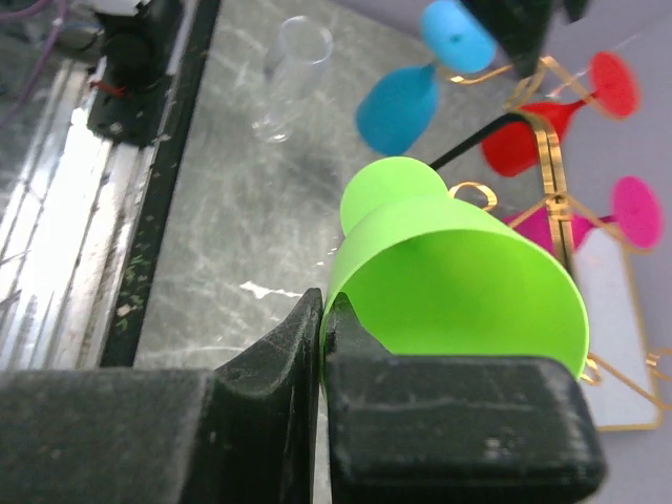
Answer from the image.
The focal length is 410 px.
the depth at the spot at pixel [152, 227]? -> The spot at pixel [152, 227] has a depth from the camera of 518mm.
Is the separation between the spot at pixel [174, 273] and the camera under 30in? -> yes
